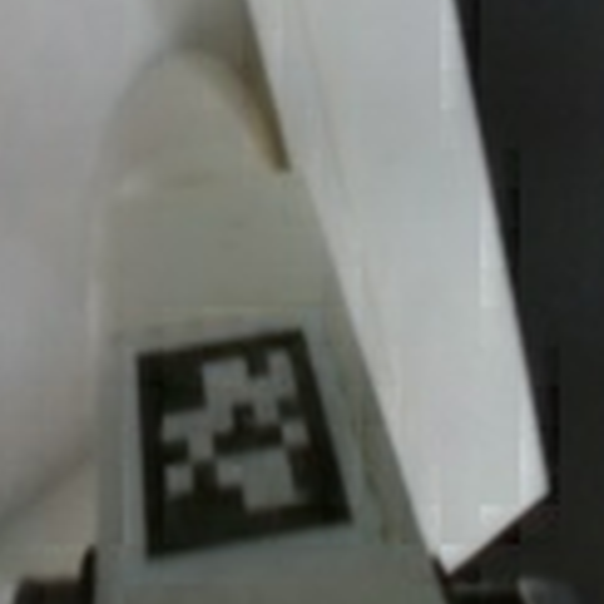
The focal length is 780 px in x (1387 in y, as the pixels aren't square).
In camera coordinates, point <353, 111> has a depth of 11.8 centimetres.
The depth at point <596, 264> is 16.5 centimetres.
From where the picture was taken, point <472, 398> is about 13.5 centimetres away.
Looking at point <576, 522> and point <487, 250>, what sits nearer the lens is point <487, 250>.
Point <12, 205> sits 13.9 centimetres from the camera.
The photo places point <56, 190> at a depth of 13.9 centimetres.
